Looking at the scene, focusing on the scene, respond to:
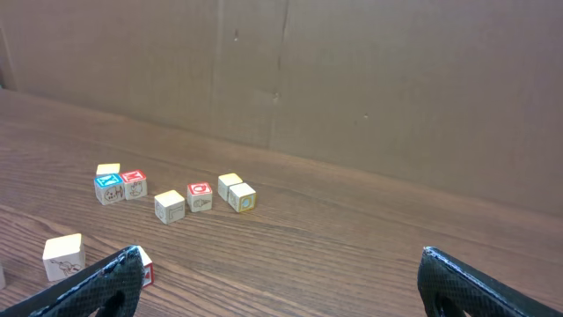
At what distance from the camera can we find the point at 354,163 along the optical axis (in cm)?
62.3

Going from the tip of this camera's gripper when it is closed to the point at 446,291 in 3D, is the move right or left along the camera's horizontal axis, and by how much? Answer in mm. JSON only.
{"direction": "right", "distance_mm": 47}

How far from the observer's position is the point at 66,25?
709mm

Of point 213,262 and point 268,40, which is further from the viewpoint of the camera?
point 268,40

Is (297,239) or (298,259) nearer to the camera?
(298,259)

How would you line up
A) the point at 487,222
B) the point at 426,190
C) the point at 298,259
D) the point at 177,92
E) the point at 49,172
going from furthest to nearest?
the point at 177,92, the point at 426,190, the point at 487,222, the point at 49,172, the point at 298,259

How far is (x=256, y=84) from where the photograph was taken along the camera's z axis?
2.038 feet

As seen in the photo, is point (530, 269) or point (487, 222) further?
point (487, 222)

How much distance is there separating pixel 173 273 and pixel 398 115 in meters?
0.483

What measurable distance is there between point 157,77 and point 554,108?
0.803 m

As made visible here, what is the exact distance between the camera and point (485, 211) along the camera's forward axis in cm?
53.3

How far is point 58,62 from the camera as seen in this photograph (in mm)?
759

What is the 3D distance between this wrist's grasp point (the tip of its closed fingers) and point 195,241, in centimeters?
29.8

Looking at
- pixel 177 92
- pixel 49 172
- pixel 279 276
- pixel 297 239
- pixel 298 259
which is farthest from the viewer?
pixel 177 92

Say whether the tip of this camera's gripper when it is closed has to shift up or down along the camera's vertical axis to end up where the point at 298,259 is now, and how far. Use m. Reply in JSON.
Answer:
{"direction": "down", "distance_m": 0.093}

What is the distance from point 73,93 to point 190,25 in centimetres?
42.8

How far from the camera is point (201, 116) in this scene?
2.245ft

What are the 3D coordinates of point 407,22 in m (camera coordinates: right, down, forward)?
(0.230, -0.241, 0.506)

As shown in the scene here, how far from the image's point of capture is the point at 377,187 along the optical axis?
0.560 m

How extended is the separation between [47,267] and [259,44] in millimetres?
498

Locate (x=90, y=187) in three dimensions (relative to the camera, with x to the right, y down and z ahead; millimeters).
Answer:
(-292, 46, 438)

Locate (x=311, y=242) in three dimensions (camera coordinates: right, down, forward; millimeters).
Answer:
(45, 117, 391)

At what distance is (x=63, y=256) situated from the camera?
11.02 inches

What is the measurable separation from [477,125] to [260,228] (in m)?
0.450

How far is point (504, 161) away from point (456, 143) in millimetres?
93

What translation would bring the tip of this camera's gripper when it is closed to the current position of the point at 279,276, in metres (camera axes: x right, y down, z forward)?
(0.001, 0.103, 0.236)

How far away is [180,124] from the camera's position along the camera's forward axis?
709 mm
